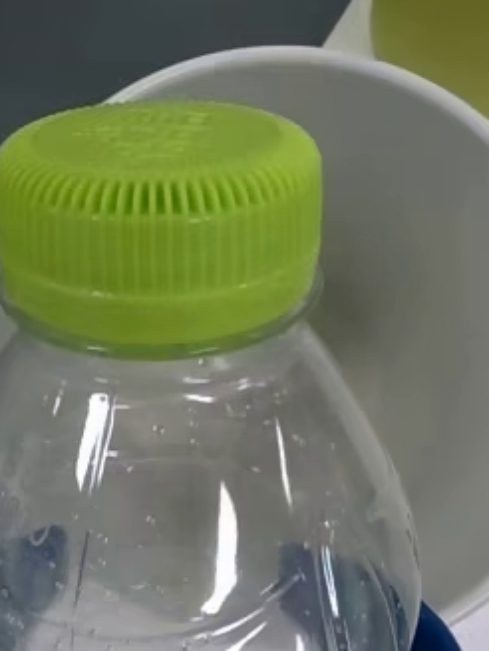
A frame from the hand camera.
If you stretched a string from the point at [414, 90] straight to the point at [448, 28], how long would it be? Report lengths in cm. 15.9 centimeters
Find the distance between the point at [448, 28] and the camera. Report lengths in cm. 41.3 centimeters
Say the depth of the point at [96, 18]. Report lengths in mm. 1322 millimeters
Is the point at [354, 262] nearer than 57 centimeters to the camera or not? yes
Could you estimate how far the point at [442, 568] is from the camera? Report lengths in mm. 274 millimeters
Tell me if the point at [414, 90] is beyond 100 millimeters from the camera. yes
